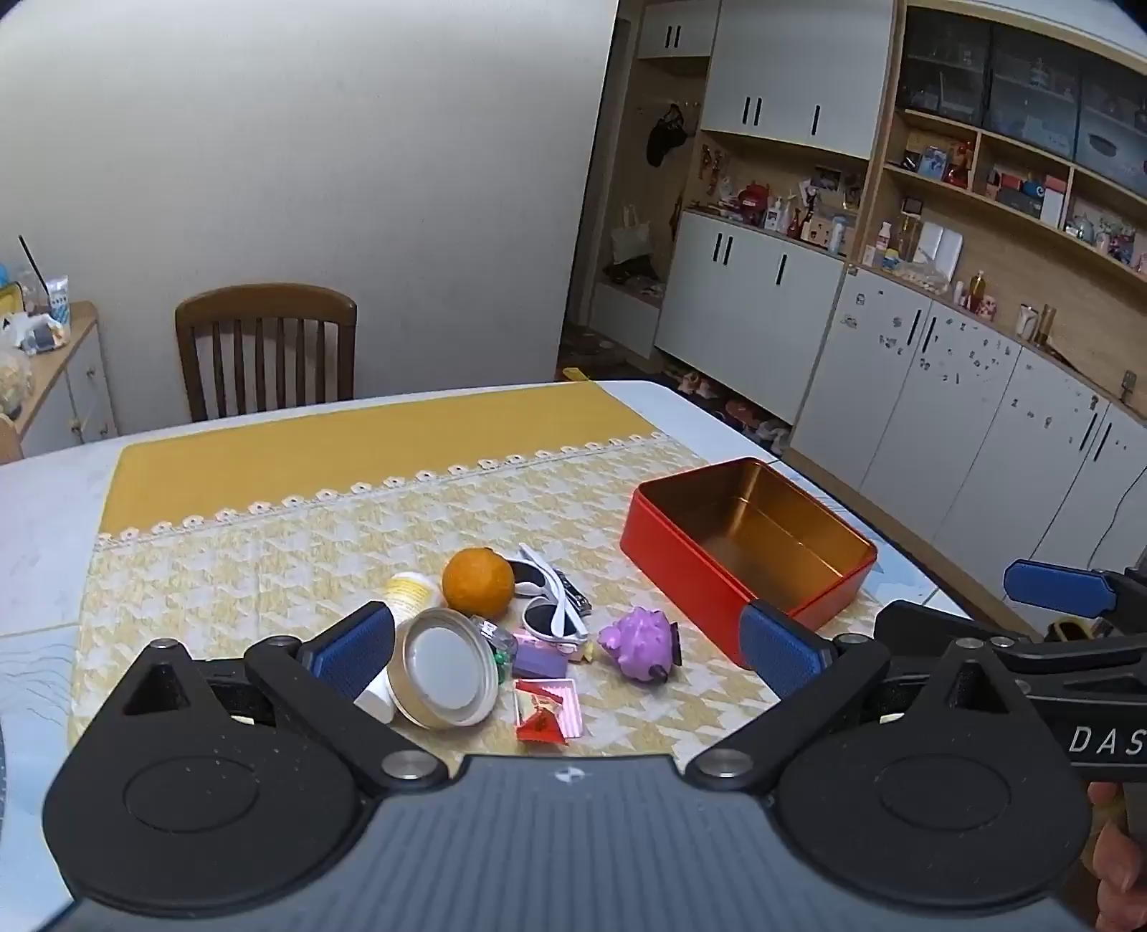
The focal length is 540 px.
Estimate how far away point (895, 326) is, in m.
1.752
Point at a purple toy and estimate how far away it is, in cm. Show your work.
Location: (643, 642)
Edges: (619, 667), (673, 623)
Size in the image = sqrt((673 - 619)^2 + (667 - 623)^2) = 70 px
True size: about 4.8 cm
Depth = focal length * true size / size in the image = 540 * 4.8 / 70 = 37.0 cm
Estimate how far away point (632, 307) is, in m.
3.007
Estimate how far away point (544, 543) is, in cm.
48.3
